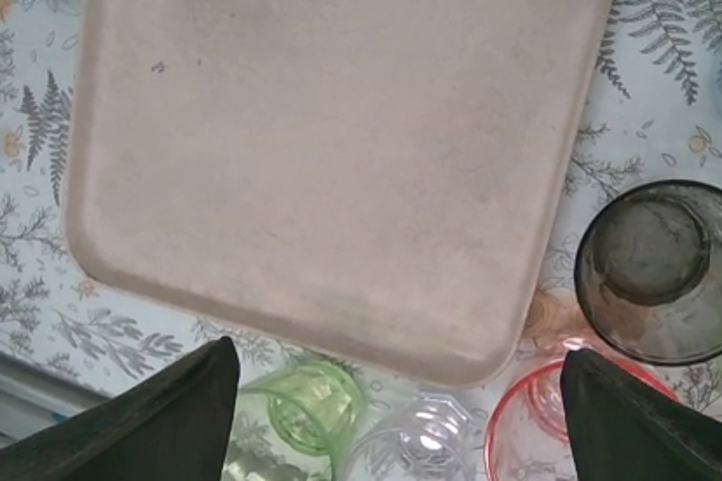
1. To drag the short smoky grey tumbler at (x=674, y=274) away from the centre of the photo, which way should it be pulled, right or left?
right
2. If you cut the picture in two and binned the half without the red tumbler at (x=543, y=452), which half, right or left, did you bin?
left
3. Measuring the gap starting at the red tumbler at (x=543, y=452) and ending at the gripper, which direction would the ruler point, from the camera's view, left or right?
left
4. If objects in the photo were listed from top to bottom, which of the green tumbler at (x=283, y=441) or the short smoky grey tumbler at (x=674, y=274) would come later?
the green tumbler
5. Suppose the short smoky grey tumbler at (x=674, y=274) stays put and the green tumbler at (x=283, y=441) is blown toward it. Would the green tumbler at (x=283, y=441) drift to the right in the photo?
yes
